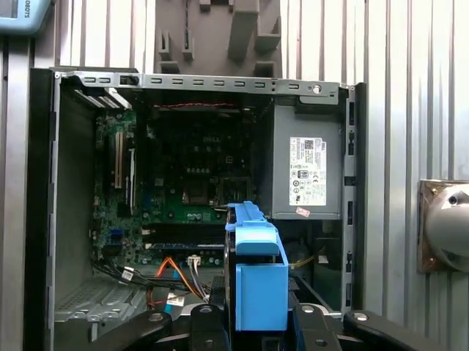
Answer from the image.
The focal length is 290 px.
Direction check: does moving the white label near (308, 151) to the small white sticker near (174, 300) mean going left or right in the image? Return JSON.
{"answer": "left"}
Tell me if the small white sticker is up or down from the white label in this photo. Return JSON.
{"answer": "down"}
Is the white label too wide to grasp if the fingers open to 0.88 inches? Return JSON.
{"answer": true}
